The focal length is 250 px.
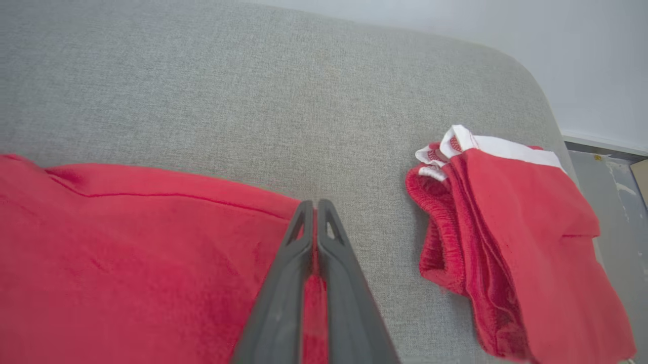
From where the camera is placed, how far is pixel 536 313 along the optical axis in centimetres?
12.9

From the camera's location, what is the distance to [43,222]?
13.9 cm

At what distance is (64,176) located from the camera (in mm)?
148

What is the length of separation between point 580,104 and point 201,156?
32.36 inches

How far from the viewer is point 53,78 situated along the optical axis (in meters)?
0.176

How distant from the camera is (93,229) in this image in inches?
5.61

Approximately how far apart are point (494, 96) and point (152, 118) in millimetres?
324

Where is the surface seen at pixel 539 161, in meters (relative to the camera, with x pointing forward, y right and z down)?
(0.197, 0.175, -0.032)

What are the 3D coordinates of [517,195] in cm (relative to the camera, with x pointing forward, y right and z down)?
(16.7, 13.1, -0.4)

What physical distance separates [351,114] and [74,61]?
22.2 centimetres

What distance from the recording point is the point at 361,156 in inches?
7.76

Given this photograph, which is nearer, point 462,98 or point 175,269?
point 175,269

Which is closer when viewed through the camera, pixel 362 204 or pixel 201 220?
pixel 201 220

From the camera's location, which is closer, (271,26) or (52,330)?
(52,330)

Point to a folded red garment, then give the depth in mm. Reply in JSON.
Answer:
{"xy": [516, 217], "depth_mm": 152}

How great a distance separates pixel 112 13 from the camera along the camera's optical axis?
214 millimetres

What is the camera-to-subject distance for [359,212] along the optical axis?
0.180 meters

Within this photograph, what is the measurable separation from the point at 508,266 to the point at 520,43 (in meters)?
0.503
